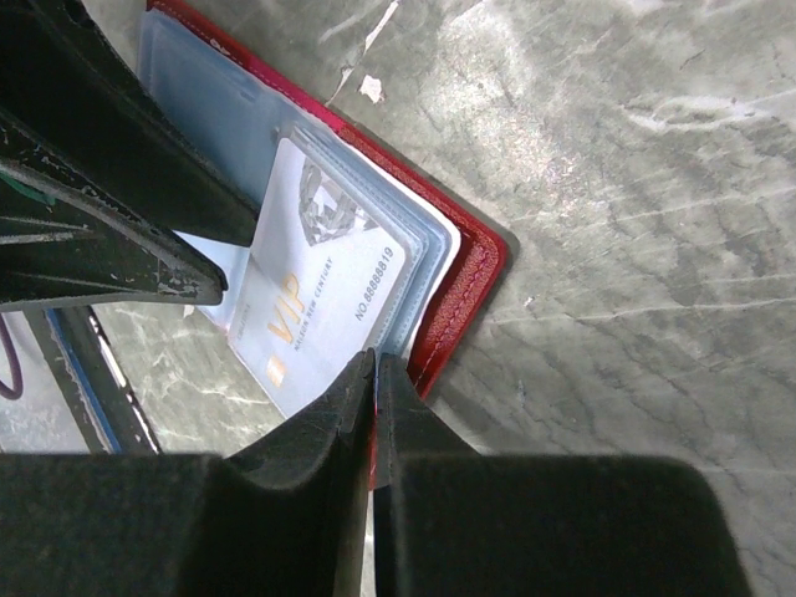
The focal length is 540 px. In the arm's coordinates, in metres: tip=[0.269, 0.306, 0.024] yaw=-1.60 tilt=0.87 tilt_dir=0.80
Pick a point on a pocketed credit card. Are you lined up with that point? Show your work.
Pocketed credit card: pixel (326, 264)
Where the gripper would land if lowered vertically: (403, 350)
Gap right in the image ≈ -0.021 m
Gap up in the image ≈ 0.023 m
Image right, in the arm's axes = (cos(yaw), sin(yaw)) = (cos(-1.60), sin(-1.60)) = (-0.029, -1.000)
Image up, in the arm's axes = (-sin(yaw), cos(yaw)) = (1.000, -0.029)
Move = gap right · image right + gap up · image up = -0.021 · (-0.029, -1.000) + 0.023 · (1.000, -0.029) = (0.024, 0.020) m
Goal = tip + move = (0.269, 0.306) + (0.024, 0.020) = (0.293, 0.326) m
Distance to move = √(0.024² + 0.020²) = 0.031 m
Lined up (within 0.02 m)? 0.031 ≥ 0.02, so no
